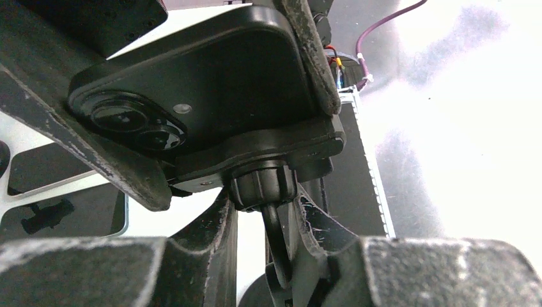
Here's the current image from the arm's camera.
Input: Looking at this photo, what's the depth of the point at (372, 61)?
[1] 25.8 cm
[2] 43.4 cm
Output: 2
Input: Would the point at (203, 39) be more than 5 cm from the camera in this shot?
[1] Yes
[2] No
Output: 1
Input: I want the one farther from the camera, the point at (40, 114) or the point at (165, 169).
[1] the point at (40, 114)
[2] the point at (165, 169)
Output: 2
